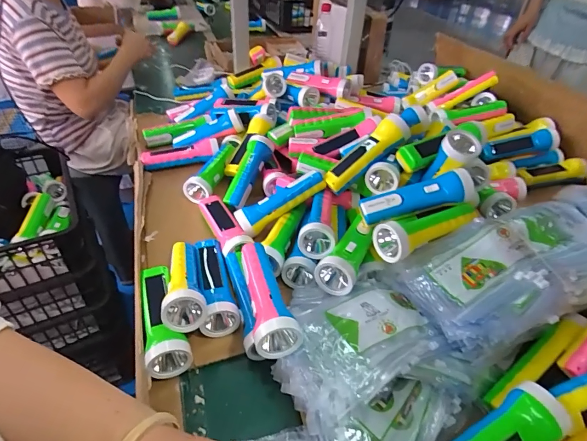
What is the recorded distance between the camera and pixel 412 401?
0.399 meters

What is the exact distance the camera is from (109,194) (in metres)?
1.274

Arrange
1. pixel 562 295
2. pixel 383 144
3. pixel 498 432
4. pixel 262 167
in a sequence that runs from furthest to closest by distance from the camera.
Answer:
pixel 262 167 → pixel 383 144 → pixel 562 295 → pixel 498 432

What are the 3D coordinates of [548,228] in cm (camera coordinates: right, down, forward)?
(34.4, 1.0, 49.2)

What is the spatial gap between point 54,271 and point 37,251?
0.058m

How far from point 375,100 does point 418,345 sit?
691 millimetres

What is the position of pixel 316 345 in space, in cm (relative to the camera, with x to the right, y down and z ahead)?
(2.8, 14.7, 42.8)

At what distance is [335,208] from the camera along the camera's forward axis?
67.5cm

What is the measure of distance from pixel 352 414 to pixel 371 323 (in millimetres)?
102

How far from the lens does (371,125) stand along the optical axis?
27.92 inches

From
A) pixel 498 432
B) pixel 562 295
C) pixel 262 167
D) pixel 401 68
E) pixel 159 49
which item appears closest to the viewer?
pixel 498 432

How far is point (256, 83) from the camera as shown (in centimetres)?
104.4

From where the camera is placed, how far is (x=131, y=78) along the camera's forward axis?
1541mm

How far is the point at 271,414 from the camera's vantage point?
1.493 ft

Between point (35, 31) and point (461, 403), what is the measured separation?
118.6cm

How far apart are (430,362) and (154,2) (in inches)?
90.21

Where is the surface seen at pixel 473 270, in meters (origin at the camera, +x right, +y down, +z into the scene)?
(0.230, 0.064, 0.463)

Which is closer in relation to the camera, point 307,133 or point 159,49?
point 307,133

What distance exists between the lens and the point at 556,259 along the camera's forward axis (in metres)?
0.455

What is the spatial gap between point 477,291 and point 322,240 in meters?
0.214

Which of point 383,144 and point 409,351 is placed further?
point 383,144

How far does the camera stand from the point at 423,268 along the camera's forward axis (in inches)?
18.94

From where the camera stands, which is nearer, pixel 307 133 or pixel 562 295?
pixel 562 295
